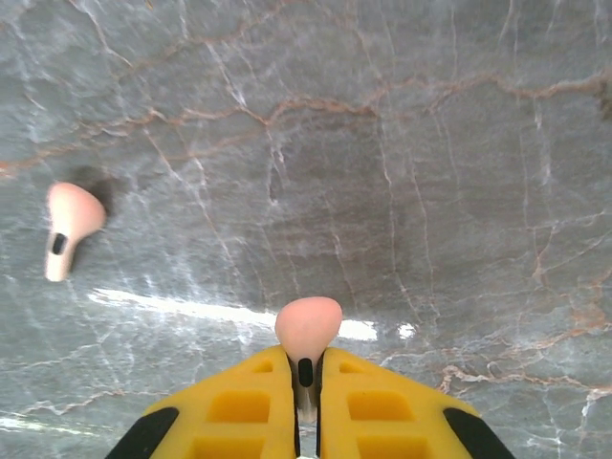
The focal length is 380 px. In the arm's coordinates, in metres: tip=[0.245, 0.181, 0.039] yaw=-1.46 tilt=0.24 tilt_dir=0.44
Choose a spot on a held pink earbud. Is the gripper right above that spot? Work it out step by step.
Held pink earbud: at (308, 331)
Where the gripper would land: (317, 316)
Offset right in the picture ≈ -0.001 m
Offset up in the picture ≈ 0.007 m (measured in the arm's xy plane; from this camera angle, the point appears below the landing spot)
Picture right, in the arm's axes = (cos(yaw), sin(yaw)) = (cos(-1.46), sin(-1.46)) = (0.111, -0.994)
Picture up, in the arm's axes = (-sin(yaw), cos(yaw)) = (0.994, 0.111)
Move = offset right × picture right + offset up × picture up = -0.001 × (0.111, -0.994) + 0.007 × (0.994, 0.111) = (0.007, 0.002) m
Target = tip + move = (0.245, 0.181) + (0.007, 0.002) = (0.252, 0.183) m
Length of the move = √(0.007² + 0.002²) = 0.007 m
Lined up (within 0.02 m)? 0.007 < 0.02, so yes
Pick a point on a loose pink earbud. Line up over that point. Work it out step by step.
Loose pink earbud: at (72, 225)
Where the gripper would land: (317, 316)
Offset right in the picture ≈ -0.068 m
Offset up in the picture ≈ 0.032 m
Picture right, in the arm's axes = (cos(yaw), sin(yaw)) = (cos(-1.46), sin(-1.46)) = (0.111, -0.994)
Picture up, in the arm's axes = (-sin(yaw), cos(yaw)) = (0.994, 0.111)
Move = offset right × picture right + offset up × picture up = -0.068 × (0.111, -0.994) + 0.032 × (0.994, 0.111) = (0.024, 0.071) m
Target = tip + move = (0.245, 0.181) + (0.024, 0.071) = (0.269, 0.252) m
Length of the move = √(0.024² + 0.071²) = 0.075 m
Lined up before the move (within 0.02 m)? 0.075 ≥ 0.02, so no
